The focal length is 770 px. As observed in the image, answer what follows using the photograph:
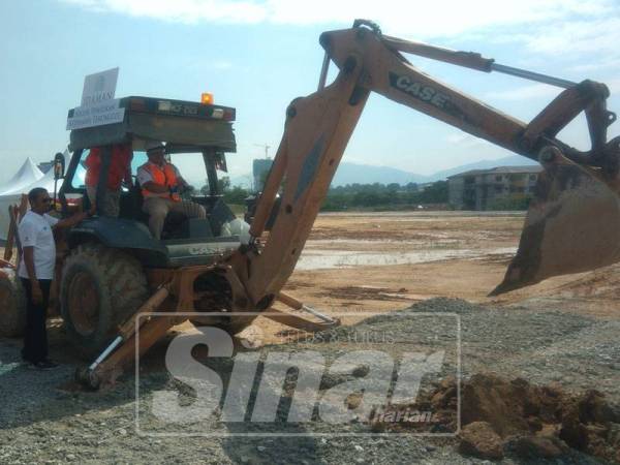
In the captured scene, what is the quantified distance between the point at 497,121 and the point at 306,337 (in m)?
4.09

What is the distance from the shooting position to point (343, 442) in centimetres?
506

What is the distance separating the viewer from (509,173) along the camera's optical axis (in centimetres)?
7512

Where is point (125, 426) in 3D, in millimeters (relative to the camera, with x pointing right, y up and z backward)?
(-1292, -1357, -5395)

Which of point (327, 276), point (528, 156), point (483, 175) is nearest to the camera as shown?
point (528, 156)

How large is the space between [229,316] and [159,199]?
1.34 meters

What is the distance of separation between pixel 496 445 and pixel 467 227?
2880cm

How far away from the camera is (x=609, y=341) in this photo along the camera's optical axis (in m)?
7.72

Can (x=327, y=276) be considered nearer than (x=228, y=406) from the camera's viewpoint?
No

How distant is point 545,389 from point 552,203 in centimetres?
172

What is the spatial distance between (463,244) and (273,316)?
691 inches

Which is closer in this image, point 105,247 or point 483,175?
point 105,247

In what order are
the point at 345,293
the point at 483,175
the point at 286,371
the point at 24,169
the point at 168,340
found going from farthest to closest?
the point at 483,175, the point at 24,169, the point at 345,293, the point at 168,340, the point at 286,371

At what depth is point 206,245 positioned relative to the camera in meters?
7.48

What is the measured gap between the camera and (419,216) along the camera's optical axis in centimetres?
4634

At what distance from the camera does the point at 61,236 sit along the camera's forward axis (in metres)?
8.30

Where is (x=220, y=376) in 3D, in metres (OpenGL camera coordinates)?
(-0.78, -1.26, -6.73)

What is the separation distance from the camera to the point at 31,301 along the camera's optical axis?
7.39 meters

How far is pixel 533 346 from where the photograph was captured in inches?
301

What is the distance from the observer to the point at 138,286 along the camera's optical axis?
716cm

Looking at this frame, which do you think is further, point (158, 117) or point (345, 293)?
point (345, 293)

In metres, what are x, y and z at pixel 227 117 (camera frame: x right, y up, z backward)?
(-0.86, 1.21, -8.06)

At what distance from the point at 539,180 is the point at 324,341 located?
12.1ft
